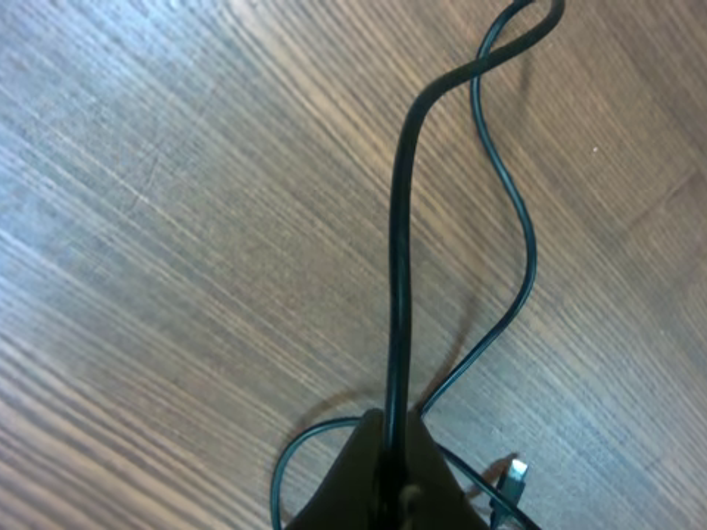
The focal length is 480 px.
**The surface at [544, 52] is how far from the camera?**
The surface at [544, 52] sits about 0.163 meters away.

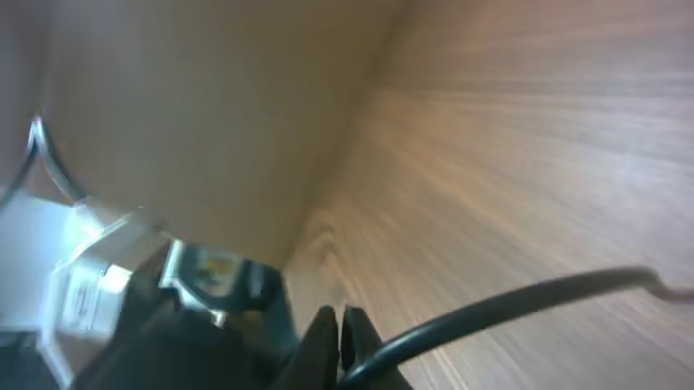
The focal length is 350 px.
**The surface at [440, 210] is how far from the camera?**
The surface at [440, 210] sits about 0.435 meters away.

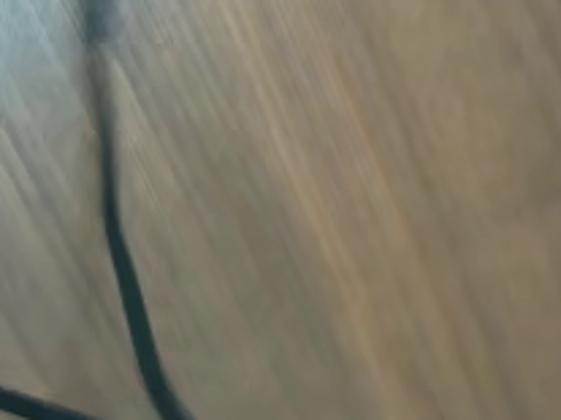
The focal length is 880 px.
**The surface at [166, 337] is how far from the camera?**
The surface at [166, 337] sits about 0.280 meters away.

